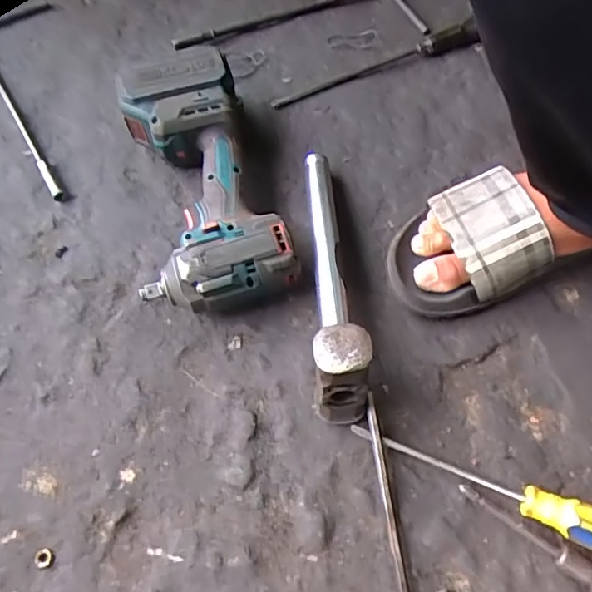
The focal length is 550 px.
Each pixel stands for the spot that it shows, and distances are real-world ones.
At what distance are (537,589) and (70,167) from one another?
0.576 metres

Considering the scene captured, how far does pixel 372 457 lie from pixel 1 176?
18.41 inches

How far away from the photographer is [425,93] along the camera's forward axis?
631 mm

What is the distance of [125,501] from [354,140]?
423 mm

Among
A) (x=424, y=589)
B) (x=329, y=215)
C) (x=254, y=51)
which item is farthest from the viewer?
(x=254, y=51)

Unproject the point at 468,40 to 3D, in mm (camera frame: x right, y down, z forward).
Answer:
(207, -307, 660)

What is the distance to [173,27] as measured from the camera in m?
0.686

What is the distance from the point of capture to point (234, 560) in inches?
16.59

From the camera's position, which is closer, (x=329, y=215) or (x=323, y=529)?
(x=323, y=529)

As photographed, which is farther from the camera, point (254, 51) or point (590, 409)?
point (254, 51)

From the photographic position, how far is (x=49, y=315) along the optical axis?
0.512m

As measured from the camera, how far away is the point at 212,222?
48.9 cm

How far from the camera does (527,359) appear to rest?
1.611 feet

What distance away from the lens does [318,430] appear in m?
0.461

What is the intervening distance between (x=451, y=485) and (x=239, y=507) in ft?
0.560

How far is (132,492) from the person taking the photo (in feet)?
1.467

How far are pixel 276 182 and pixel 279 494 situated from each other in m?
0.302

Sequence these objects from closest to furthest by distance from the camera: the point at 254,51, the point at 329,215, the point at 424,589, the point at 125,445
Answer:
the point at 424,589
the point at 125,445
the point at 329,215
the point at 254,51

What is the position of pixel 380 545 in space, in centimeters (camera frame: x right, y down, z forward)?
(6.5, 19.4, 42.6)

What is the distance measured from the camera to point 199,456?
45.7 cm

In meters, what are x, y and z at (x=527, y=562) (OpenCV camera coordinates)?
(0.175, 0.202, 0.416)

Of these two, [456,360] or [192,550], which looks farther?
[456,360]

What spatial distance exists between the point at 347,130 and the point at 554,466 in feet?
1.282
